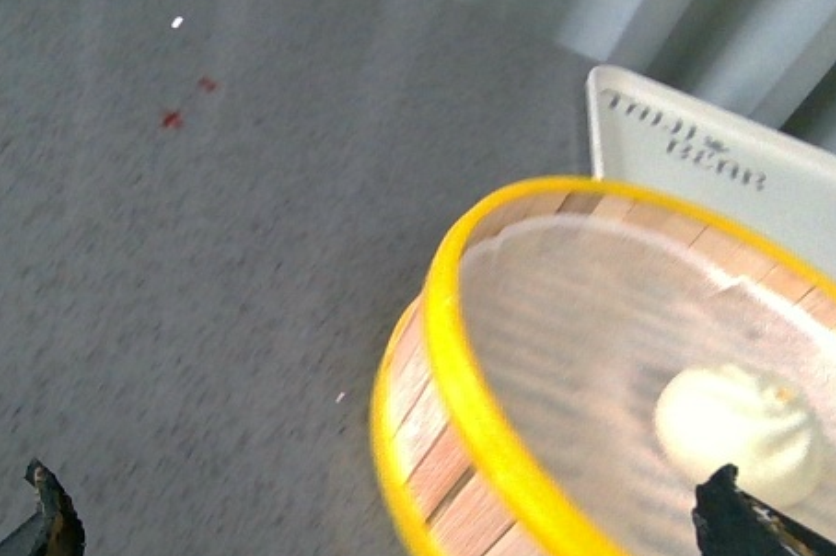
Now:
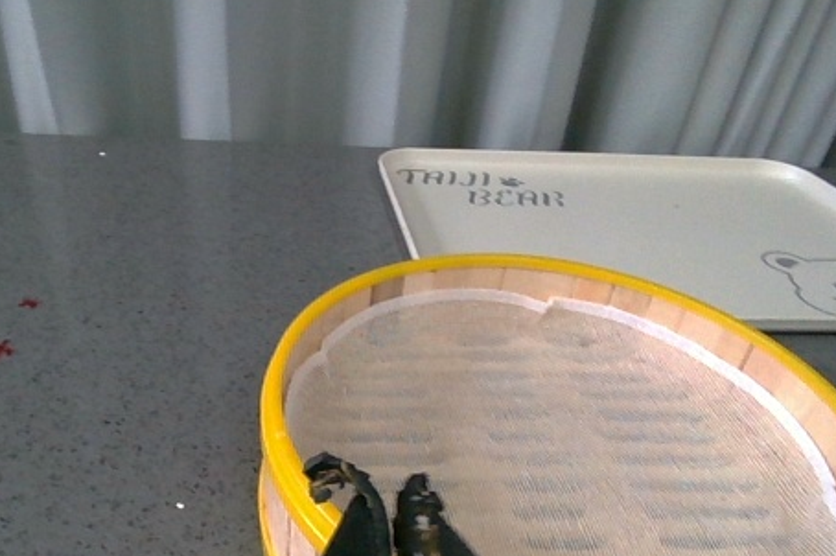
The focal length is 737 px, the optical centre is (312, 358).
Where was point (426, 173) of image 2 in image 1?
[632, 103]
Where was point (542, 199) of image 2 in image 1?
[742, 175]
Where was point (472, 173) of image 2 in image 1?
[679, 121]
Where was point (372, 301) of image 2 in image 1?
[561, 208]
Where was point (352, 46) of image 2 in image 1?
out of view
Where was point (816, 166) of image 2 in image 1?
out of view
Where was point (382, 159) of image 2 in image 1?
[593, 71]
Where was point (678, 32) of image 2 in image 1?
out of view
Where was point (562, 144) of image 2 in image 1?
[781, 127]
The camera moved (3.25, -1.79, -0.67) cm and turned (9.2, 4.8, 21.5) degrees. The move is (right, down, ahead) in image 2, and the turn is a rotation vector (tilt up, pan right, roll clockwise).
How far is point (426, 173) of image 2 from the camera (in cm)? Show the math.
Same point in image 1: (632, 103)
Lens distortion: small
Corrected for the turn = (632, 103) rotated by (-9.2, -4.8, -21.5) degrees = (464, 152)
Shift in x = 464 − 426 = 38 px
Pixels from centre = 464 − 312 = 152 px
Depth = (focal length × move right − pixels from centre × move ahead) ÷ shift = (737 × 3.25 − 152 × (-0.67)) ÷ 38 = (2395.25 − (-101.84)) ÷ 38 = 2497.09 ÷ 38 = 65.7 cm
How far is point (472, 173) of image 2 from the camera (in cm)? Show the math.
Same point in image 1: (679, 121)
Lens distortion: small
Corrected for the turn = (679, 121) rotated by (-9.2, -4.8, -21.5) degrees = (510, 153)
Shift in x = 510 − 472 = 38 px
Pixels from centre = 510 − 312 = 198 px
Depth = (focal length × move right − pixels from centre × move ahead) ÷ shift = (737 × 3.25 − 198 × (-0.67)) ÷ 38 = (2395.25 − (-132.66)) ÷ 38 = 2527.91 ÷ 38 = 66.5 cm
